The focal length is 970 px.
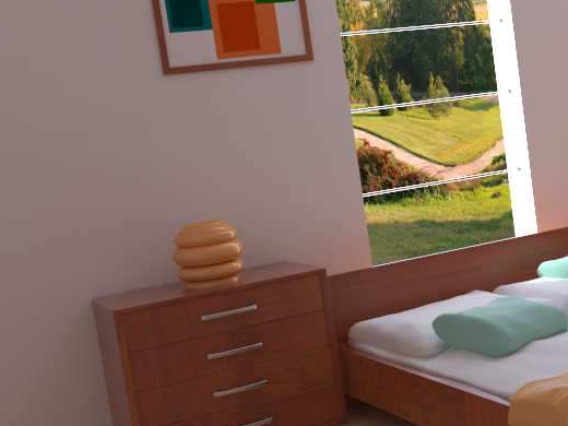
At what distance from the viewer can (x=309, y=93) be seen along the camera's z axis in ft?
13.5

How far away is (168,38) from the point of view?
12.8 ft

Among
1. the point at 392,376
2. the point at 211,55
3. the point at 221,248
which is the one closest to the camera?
the point at 392,376

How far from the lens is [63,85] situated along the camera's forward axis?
3.76m

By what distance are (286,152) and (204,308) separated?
859 mm

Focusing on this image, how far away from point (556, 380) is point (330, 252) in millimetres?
1571

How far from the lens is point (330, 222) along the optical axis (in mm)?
4159

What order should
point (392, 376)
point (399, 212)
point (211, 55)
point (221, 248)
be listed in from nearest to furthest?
point (392, 376) < point (221, 248) < point (211, 55) < point (399, 212)

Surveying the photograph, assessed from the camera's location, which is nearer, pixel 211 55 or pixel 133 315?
pixel 133 315

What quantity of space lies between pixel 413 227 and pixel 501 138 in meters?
0.90

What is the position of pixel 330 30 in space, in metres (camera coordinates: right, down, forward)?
(0.20, -0.78, 4.15)

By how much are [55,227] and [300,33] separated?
1.28 meters

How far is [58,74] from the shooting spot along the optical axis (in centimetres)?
375

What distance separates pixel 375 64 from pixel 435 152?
73 centimetres

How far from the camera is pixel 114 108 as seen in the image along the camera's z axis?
383cm

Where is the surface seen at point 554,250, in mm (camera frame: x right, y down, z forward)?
(1218, 169, 4280)

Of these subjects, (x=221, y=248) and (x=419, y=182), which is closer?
(x=221, y=248)

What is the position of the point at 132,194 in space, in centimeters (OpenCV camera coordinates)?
(-59, -7, 386)

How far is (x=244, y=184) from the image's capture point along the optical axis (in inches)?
158

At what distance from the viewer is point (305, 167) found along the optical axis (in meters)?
4.12

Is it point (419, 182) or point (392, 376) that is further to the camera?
point (419, 182)

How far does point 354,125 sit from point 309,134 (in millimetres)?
2410

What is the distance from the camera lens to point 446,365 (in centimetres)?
318
